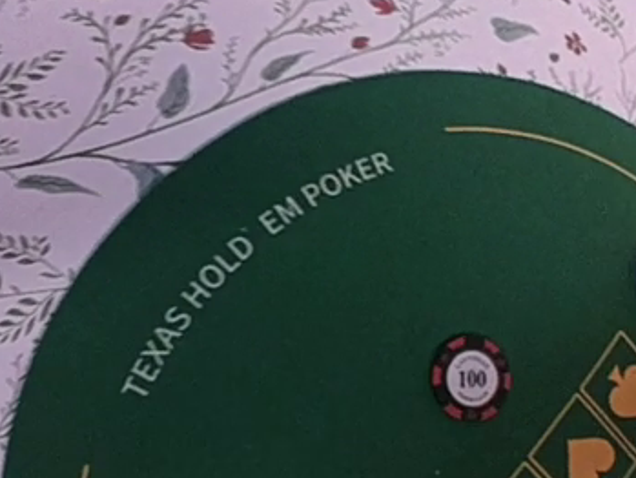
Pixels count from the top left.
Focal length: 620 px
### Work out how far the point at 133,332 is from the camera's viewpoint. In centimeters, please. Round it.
about 26 cm

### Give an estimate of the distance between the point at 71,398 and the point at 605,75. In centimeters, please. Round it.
about 35 cm

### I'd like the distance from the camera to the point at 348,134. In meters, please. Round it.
about 0.30 m

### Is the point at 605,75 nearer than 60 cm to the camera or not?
yes

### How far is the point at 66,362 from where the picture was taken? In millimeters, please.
about 248 mm

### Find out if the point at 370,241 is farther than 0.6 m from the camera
no

